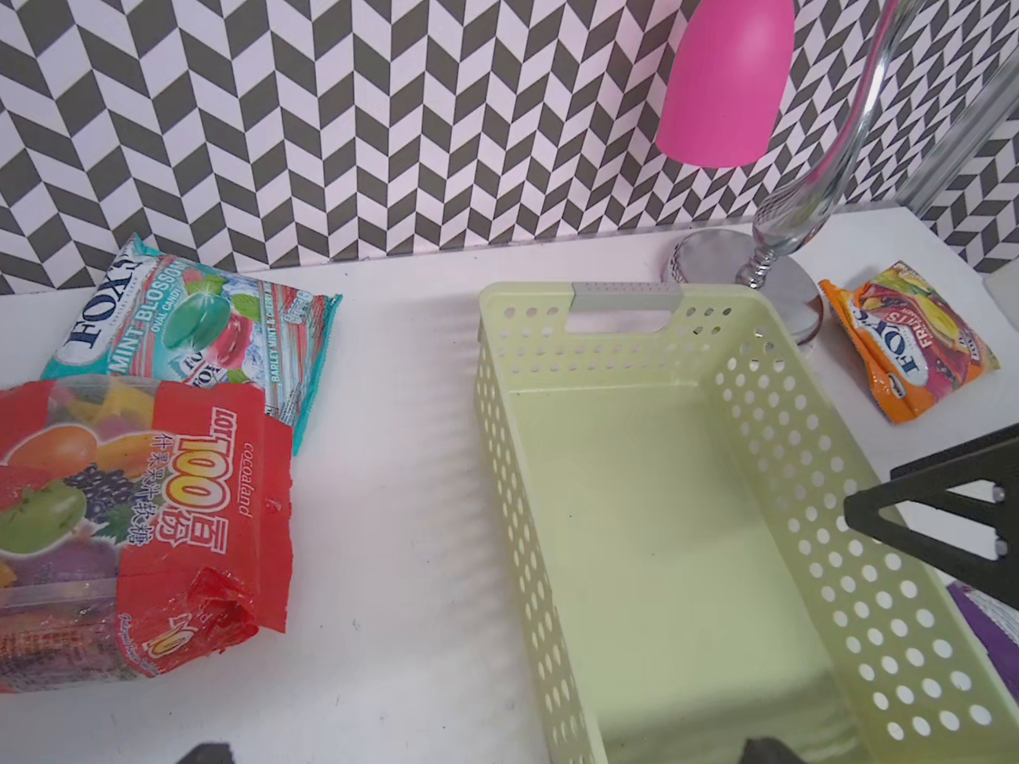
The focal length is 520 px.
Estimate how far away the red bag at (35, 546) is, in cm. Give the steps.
True size ≈ 15.3 cm
Edges: (35, 382), (35, 689)
Size in the image = 689 − 382 = 307 px
Distance = focal length × true size ÷ size in the image = 520 × 15.3 ÷ 307 = 25.9 cm
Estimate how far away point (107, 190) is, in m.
0.363
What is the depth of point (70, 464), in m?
0.263
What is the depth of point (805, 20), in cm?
44.2
